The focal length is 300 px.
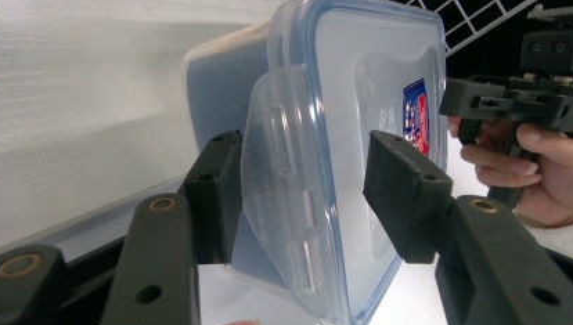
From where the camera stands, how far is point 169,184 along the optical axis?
137mm

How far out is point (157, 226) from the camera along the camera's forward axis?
6.3 centimetres

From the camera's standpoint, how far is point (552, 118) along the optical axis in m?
0.200

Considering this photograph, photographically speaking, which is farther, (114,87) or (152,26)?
(152,26)

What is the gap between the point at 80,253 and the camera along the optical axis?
0.373ft

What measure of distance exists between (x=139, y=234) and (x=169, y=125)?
97mm

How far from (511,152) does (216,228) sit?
0.253 metres

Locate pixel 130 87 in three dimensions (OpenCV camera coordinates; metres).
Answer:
(-0.074, -0.036, 0.142)

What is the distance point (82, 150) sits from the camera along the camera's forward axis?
0.380 ft

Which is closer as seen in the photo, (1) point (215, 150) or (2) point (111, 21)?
(1) point (215, 150)

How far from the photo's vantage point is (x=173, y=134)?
14.7 cm

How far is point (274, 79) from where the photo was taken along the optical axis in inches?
3.46

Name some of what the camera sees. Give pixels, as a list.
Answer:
- lid (283,205)

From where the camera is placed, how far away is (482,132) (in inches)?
10.57

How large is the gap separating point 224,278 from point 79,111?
99 mm

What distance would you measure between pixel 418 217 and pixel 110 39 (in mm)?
158

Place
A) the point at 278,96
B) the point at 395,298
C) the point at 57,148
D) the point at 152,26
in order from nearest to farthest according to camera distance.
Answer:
1. the point at 278,96
2. the point at 57,148
3. the point at 152,26
4. the point at 395,298

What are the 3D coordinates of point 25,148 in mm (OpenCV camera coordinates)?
(-91, -5, 104)
